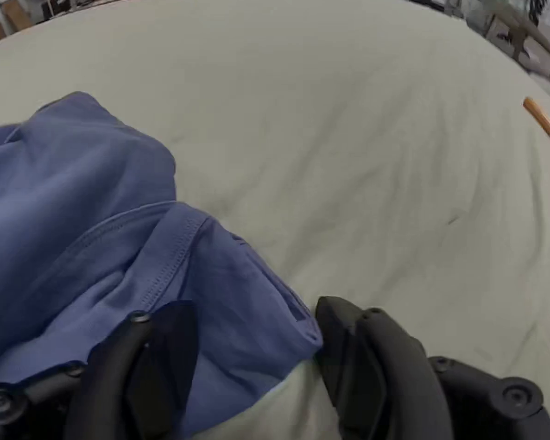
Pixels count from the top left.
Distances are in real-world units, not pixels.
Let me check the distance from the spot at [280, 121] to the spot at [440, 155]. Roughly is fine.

My estimate is 12 cm.

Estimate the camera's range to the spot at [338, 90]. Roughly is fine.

Roughly 19 cm from the viewpoint.

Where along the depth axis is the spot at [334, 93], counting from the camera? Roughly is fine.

19 cm or so.

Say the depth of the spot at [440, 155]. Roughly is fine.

Somewhere near 16 cm.

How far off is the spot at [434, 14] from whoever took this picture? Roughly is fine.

49 cm or so.

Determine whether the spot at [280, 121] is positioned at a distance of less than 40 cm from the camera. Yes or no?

yes

